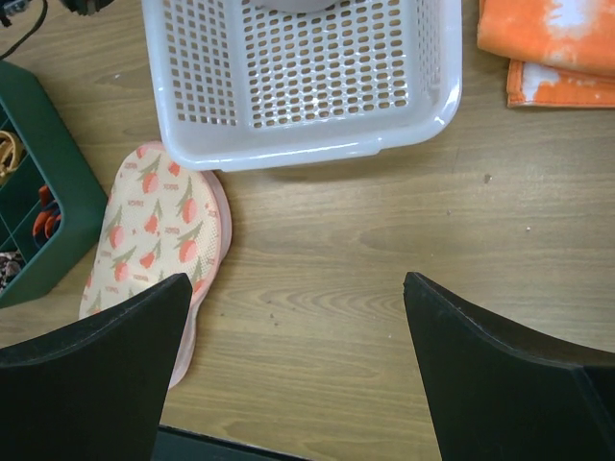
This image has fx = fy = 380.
Is it the case that the point at [559, 318] lies farther from the camera than the point at [430, 130]? -> yep
the depth at the point at [486, 269]? Measure in cm. -> 35.8 centimeters.
State how much farther from the camera the point at [246, 295] is than the point at [119, 338]. Measure in cm. -> Just about 35.5 centimeters.
What is the depth value of the point at [384, 188]? Measure in cm. -> Estimated at 38.8 centimeters.
How far does the camera sit from the point at [350, 283]? Measure in cm. -> Estimated at 40.5 centimeters.
